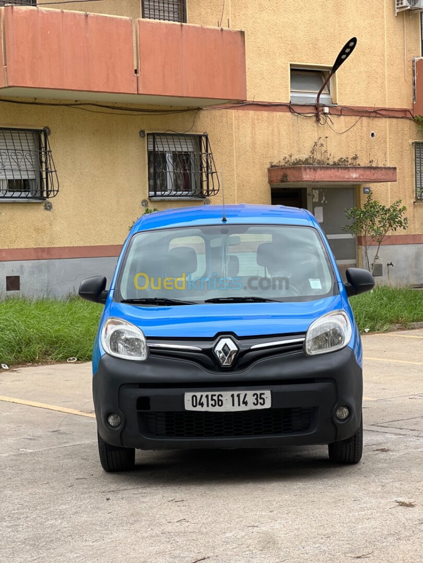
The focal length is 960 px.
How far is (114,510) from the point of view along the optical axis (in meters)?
5.24

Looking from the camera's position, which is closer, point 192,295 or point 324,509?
point 324,509

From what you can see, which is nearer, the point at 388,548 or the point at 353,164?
the point at 388,548

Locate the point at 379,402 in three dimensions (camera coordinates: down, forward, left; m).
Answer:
(1.12, 8.86, -1.55)

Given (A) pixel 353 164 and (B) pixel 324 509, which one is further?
(A) pixel 353 164

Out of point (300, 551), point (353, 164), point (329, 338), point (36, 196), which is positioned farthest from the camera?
point (353, 164)

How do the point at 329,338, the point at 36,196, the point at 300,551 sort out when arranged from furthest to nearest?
the point at 36,196 > the point at 329,338 > the point at 300,551

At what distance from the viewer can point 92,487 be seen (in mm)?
5840

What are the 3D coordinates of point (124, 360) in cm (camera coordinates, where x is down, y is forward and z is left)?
(48, 580, 53)

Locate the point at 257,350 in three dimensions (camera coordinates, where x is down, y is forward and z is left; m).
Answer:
(0.41, 5.70, -0.27)

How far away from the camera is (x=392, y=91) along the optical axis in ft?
72.7

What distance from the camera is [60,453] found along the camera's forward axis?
6.94m

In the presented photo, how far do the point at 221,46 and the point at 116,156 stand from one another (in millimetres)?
2849

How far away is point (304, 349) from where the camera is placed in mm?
5738

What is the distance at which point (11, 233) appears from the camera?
55.3 feet

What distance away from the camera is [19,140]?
17.1m

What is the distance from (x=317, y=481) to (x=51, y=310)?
355 inches

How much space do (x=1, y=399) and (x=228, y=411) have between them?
455 centimetres

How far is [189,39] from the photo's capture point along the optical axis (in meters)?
17.4

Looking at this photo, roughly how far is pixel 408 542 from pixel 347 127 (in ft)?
58.0

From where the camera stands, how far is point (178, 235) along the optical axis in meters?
6.89

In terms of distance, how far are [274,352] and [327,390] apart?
0.38 meters

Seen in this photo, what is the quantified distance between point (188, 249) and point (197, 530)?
2.44 meters
